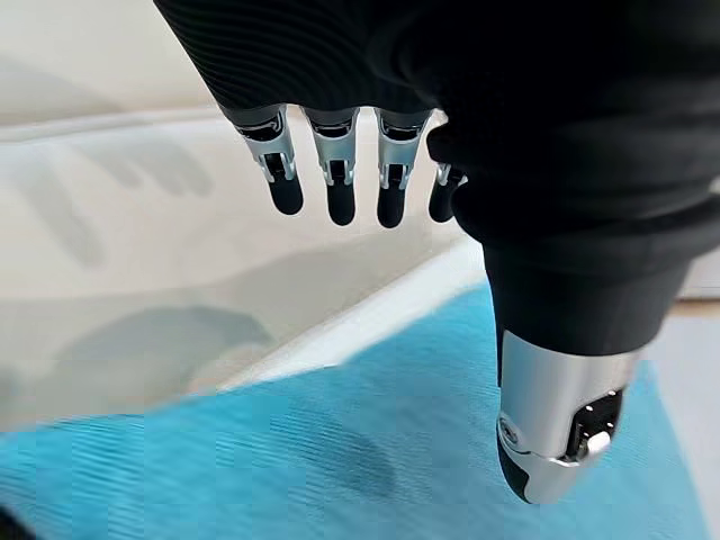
Need depth of the spot at pixel column 19, row 496 from the camera. Reply in plain English. -> Depth: 117 millimeters.
Give me the direct distance from the spot at pixel column 278, row 158 to the spot at pixel column 195, row 32. Reply in plain English. -> I get 82 millimeters.
Can you tell if the spot at pixel column 221, row 73 is more than 50 millimeters away from the camera? -> yes
what depth is the spot at pixel column 278, row 158 at
Reply in plain English. -> 150 millimeters from the camera.
From where the camera is, is the spot at pixel column 333, row 144 the more distant one compared to the spot at pixel column 195, row 32? -> yes
What distance separates the spot at pixel column 279, row 159 from the camera? Reply in plain English. -> The camera is 151 millimeters from the spot at pixel column 279, row 159.
